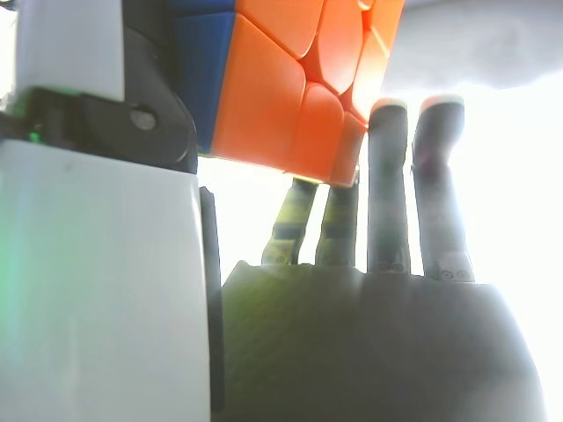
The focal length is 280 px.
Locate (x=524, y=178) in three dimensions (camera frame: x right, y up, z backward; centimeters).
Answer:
(28.2, 4.5, -33.5)

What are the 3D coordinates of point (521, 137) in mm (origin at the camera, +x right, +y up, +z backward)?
(274, 94, -330)

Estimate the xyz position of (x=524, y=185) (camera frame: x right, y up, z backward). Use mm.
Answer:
(283, 35, -336)

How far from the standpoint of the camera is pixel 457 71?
1.146ft

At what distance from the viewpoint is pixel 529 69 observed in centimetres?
31.2

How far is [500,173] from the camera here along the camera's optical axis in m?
0.347

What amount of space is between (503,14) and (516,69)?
66 millimetres

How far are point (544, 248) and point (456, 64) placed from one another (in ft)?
0.850

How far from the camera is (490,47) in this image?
327 millimetres

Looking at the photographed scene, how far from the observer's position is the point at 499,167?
0.348 meters

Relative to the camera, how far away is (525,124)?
32.5 cm

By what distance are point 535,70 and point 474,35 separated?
0.272 feet

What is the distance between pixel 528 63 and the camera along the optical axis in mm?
311

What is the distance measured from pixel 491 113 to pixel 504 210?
126 mm

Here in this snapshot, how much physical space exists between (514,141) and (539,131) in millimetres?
27

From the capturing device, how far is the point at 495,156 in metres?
0.347

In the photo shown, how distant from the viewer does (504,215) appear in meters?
0.354
